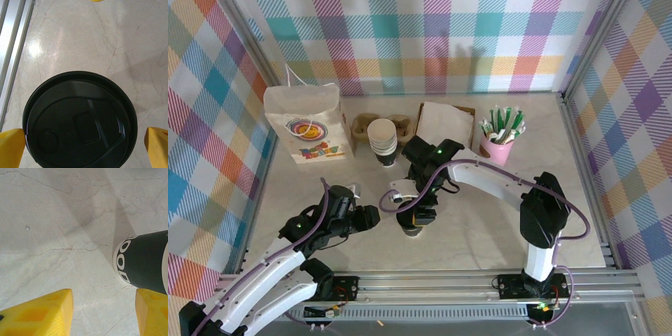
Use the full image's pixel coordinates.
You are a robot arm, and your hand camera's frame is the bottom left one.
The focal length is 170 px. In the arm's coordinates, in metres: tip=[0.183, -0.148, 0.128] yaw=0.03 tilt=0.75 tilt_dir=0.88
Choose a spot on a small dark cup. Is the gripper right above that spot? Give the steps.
Small dark cup: pixel (152, 261)
Going straight down, the gripper lands at: (51, 273)
Offset right in the image ≈ 0.072 m
Offset up in the image ≈ 0.015 m
Image right, in the arm's axes = (cos(yaw), sin(yaw)) = (cos(0.03), sin(0.03)) = (1.000, 0.030)
Image up, in the arm's axes = (-sin(yaw), cos(yaw)) = (-0.030, 1.000)
Move = offset right × image right + offset up × image up = 0.072 × (1.000, 0.030) + 0.015 × (-0.030, 1.000) = (0.072, 0.017) m
Target = tip + move = (0.183, -0.148) + (0.072, 0.017) = (0.255, -0.131) m
Length of the move = √(0.072² + 0.017²) = 0.074 m
Lined up (within 0.02 m)? 0.074 ≥ 0.02, so no
